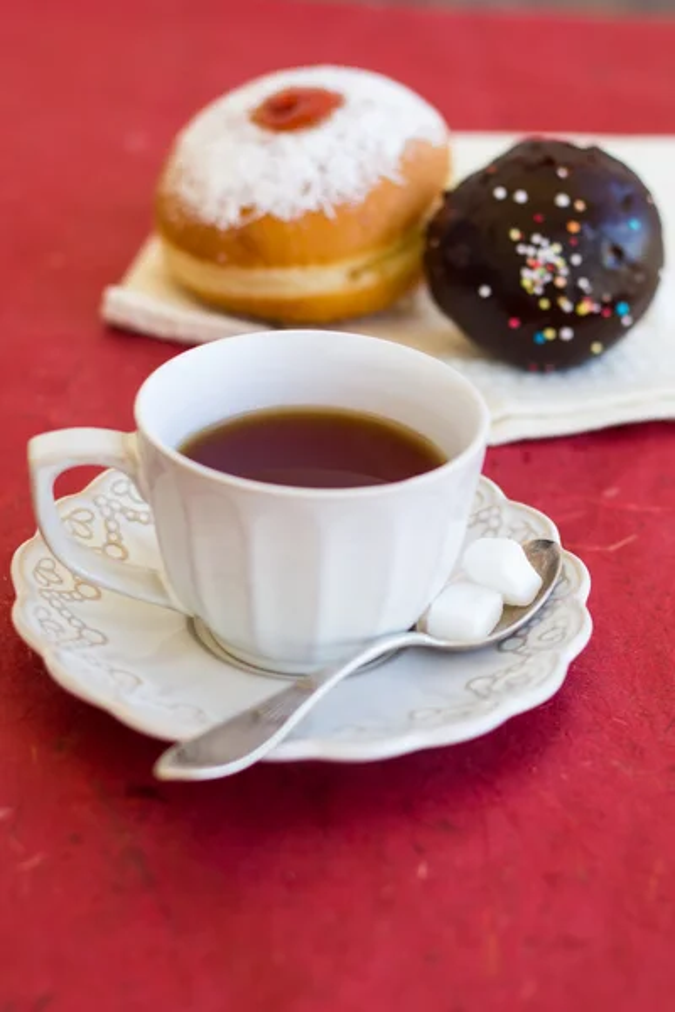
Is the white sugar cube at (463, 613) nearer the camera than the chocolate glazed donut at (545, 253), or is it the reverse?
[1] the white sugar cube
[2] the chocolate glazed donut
[1]

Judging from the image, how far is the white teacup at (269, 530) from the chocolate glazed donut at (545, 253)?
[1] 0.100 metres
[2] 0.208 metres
[2]

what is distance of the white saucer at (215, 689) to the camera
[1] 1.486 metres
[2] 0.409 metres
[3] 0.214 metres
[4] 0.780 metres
[2]

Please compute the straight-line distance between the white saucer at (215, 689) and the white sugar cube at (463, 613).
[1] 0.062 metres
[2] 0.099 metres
[1]

